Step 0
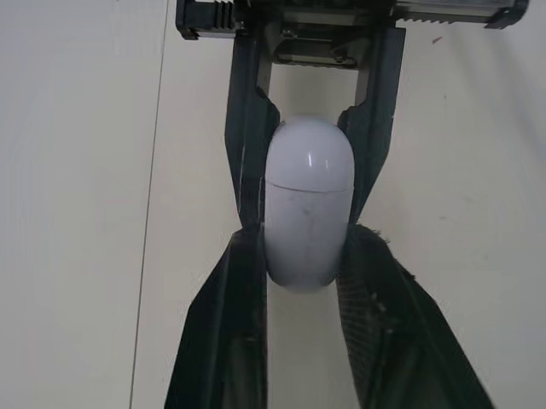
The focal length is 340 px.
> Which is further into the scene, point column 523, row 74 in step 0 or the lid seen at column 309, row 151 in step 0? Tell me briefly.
Point column 523, row 74 in step 0, by depth.
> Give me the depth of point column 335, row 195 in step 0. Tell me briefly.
It's about 7.6 centimeters away.
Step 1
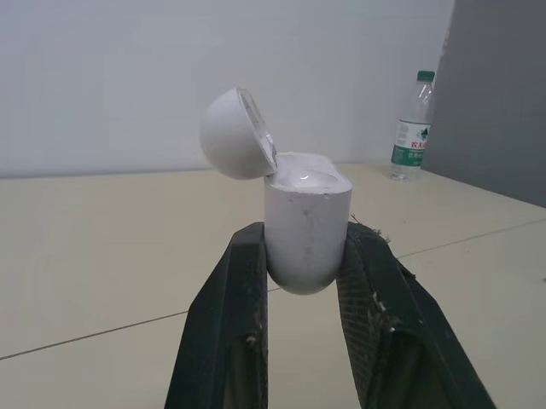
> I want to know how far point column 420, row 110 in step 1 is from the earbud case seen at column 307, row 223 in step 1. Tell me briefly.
Around 69.1 centimeters.
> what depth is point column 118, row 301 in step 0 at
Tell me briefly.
It's 25.6 centimeters away.
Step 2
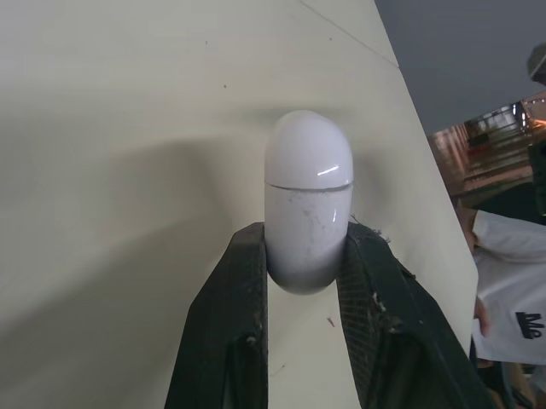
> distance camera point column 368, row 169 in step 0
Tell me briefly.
10.1 centimeters, roughly.
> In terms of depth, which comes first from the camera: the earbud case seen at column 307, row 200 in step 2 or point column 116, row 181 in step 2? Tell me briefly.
The earbud case seen at column 307, row 200 in step 2 is nearer.
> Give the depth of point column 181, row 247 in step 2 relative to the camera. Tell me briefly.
I'd estimate 11.7 centimeters.
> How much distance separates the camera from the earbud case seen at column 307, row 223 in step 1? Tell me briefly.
That's 7.5 centimeters.
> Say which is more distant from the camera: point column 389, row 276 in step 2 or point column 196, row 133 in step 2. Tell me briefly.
Point column 196, row 133 in step 2 is deeper.
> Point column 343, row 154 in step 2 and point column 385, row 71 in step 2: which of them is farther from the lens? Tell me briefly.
It's point column 385, row 71 in step 2.
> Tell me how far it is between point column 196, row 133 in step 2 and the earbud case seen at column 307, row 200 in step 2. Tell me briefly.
Roughly 8.7 centimeters in a straight line.
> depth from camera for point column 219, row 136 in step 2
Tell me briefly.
Somewhere near 15.5 centimeters.
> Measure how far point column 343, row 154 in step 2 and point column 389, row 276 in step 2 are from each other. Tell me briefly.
Close to 2.9 centimeters.
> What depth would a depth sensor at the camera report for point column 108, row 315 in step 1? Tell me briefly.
It's about 25.8 centimeters away.
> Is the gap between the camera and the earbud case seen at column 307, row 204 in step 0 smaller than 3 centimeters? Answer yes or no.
no
